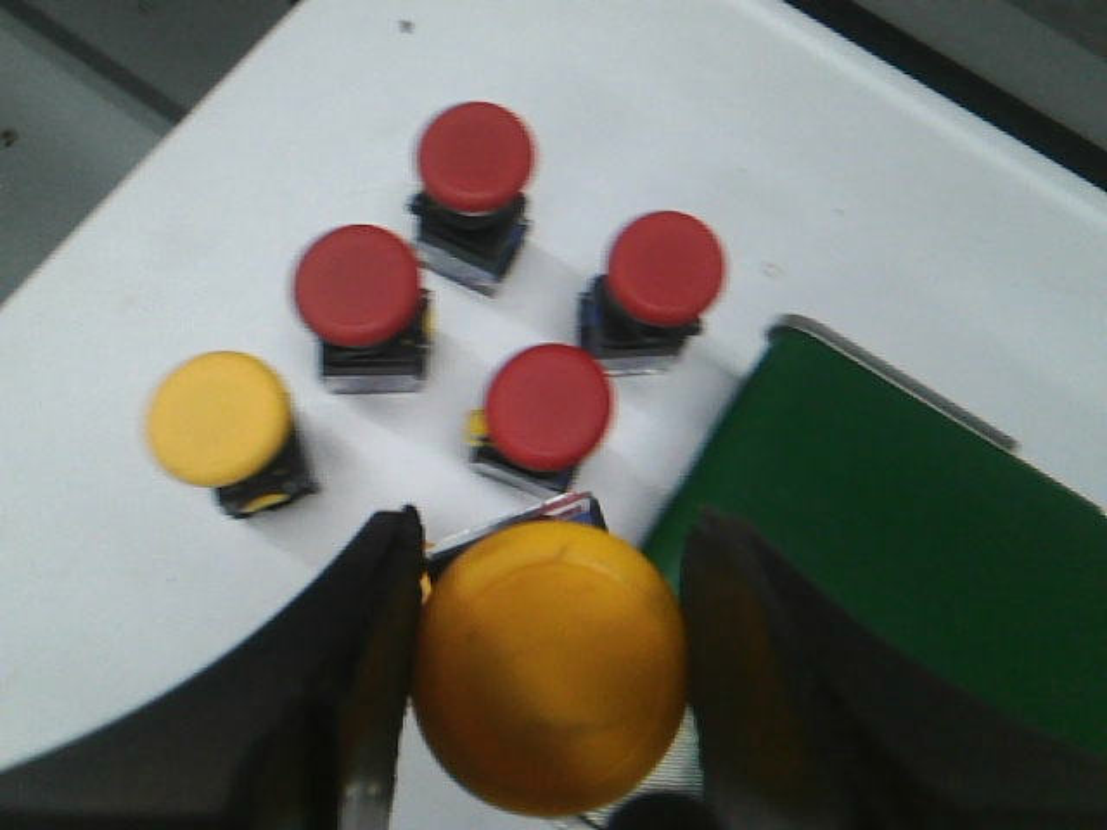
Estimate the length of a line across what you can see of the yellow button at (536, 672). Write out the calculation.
Actual size ≈ 3.8 cm
Opposite edges: (420, 726), (677, 607)
Apparent size = √((677 − 420)² + (726 − 607)²) = 283 px
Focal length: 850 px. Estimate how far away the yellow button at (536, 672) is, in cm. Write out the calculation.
Distance = focal length × actual size ÷ apparent size = 850 × 3.8 ÷ 283 = 11.4 cm
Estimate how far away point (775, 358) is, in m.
0.263
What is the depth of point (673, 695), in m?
0.114
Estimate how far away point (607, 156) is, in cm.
35.4
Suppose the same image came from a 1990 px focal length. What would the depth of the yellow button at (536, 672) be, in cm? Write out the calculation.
Distance = focal length × actual size ÷ apparent size = 1990 × 3.8 ÷ 283 = 26.7 cm
